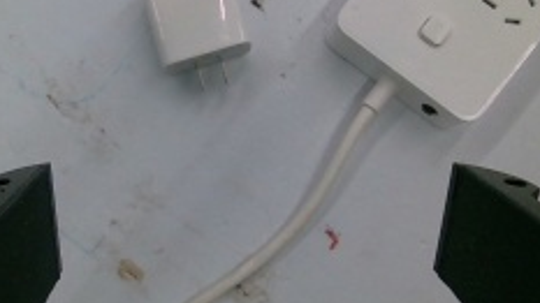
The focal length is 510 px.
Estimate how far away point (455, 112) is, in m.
0.242
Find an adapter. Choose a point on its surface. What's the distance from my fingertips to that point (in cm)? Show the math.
Where the fingertips would meet: pixel (247, 220), depth ≈ 11.4 cm
Adapter: pixel (195, 12), depth ≈ 25.0 cm
Ahead = object depth - fingertip depth = 25.0 - 11.4 = 13.6 cm
Right of the fingertips ≈ -1.4 cm
Down from the fingertips ≈ -9.5 cm
Total distance = √(ahead² + right² + down²) = √(13.6² + (-1.4)² + (-9.5)²) = 16.6 cm
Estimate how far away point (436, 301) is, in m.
0.271
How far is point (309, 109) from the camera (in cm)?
27.5
